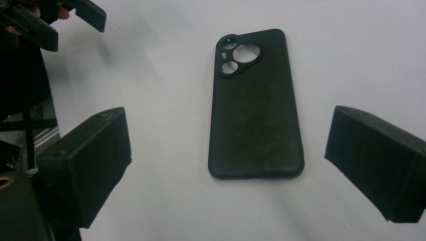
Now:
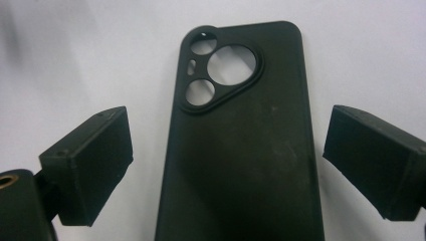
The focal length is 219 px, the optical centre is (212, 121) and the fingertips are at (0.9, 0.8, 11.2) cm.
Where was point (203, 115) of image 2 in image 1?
[230, 78]
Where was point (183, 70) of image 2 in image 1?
[219, 58]
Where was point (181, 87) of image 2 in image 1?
[218, 66]
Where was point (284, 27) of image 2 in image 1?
[275, 31]
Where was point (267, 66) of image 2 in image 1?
[266, 52]
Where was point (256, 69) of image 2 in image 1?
[260, 54]
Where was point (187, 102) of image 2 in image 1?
[222, 72]
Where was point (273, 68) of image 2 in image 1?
[269, 52]
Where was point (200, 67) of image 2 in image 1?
[228, 55]
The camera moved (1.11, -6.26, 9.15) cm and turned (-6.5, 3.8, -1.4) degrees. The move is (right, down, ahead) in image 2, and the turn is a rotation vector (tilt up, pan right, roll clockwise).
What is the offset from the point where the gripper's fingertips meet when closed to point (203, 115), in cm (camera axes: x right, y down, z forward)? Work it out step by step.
Same point in image 1: (230, 78)
Lens distortion: small
Corrected for the turn = (230, 78) rotated by (6.5, -3.8, 1.4) degrees = (217, 52)
Disparity in y = 52 - 115 = -63 px
Pixels from centre = 52 - 121 = -69 px
Depth = (focal length × move down - pixels from centre × move ahead) / disparity = (219 × (-6.26) - (-69) × 9.15) / (-63) = (-1370.94 - (-631.35)) / (-63) = -739.59 / (-63) = 11.7 cm
Right of the camera = (x - centre x) × depth / focal length = (203 - 212) × 11.7 / 219 = -0.5 cm
Down from the camera = (y - centre y) × depth / focal length = (115 - 121) × 11.7 / 219 = -0.3 cm
Offset = (right, down, depth) - fingertips = (-0.5, -0.3, 11.7) - (0.9, 0.8, 11.2) = (-1.4, -1.1, 0.5) cm
Would the fingertips close on that exact spot? maybe
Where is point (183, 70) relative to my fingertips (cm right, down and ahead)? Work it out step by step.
Same point in image 1: (219, 58)
Lens distortion: small
Corrected for the turn = (219, 58) rotated by (6.5, -3.8, 1.4) degrees = (206, 30)
Disparity in y = 30 - 70 = -40 px
Pixels from centre = 30 - 121 = -91 px
Depth = (focal length × move down - pixels from centre × move ahead) / disparity = (219 × (-6.26) - (-91) × 9.15) / (-40) = (-1370.94 - (-832.65)) / (-40) = -538.29 / (-40) = 13.5 cm
Right of the camera = (x - centre x) × depth / focal length = (183 - 212) × 13.5 / 219 = -1.8 cm
Down from the camera = (y - centre y) × depth / focal length = (70 - 121) × 13.5 / 219 = -3.1 cm
Offset = (right, down, depth) - fingertips = (-1.8, -3.1, 13.5) - (0.9, 0.8, 11.2) = (-2.7, -3.9, 2.3) cm
Would the fingertips close on that exact spot? no
